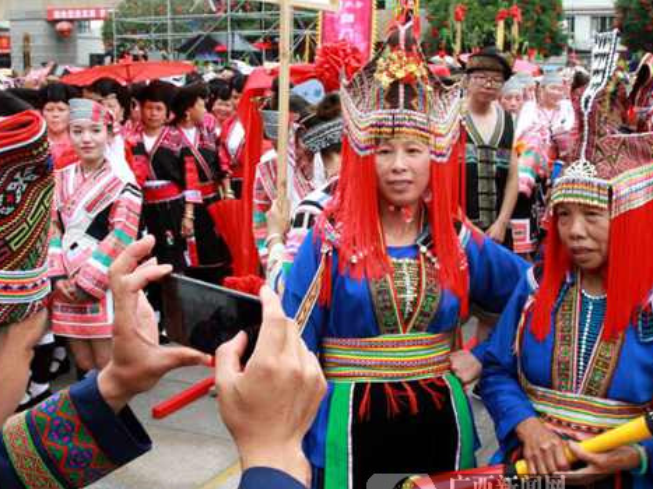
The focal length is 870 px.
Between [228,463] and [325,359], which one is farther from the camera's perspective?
[228,463]

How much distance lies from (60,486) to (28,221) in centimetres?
64

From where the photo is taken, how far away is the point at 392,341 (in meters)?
2.68

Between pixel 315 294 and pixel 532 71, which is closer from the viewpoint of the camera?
pixel 315 294

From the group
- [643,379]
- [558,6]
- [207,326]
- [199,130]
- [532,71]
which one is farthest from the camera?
[558,6]

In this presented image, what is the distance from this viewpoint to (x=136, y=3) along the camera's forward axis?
119ft

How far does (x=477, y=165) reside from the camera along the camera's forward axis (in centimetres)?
547

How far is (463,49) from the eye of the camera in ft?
109

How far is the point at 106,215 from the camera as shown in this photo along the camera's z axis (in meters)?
4.75

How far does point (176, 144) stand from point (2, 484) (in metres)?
5.33

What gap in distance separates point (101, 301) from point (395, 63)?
264 cm

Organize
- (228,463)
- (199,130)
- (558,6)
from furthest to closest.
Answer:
(558,6), (199,130), (228,463)

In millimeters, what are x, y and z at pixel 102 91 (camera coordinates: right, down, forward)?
(-1912, -1308, 7382)

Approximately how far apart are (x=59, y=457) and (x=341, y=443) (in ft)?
3.92

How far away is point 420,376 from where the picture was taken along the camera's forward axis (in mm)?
2712

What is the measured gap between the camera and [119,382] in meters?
1.61

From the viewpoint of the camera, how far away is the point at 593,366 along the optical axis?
8.27ft

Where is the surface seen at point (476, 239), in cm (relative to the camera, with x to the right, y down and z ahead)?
(49, -2, 289)

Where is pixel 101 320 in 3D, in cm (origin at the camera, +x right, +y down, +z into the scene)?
(-125, 42, 483)

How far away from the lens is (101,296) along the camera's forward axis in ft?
15.6

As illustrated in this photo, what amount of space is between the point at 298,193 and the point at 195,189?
2.29 metres

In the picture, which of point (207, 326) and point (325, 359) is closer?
point (207, 326)

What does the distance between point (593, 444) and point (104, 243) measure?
120 inches
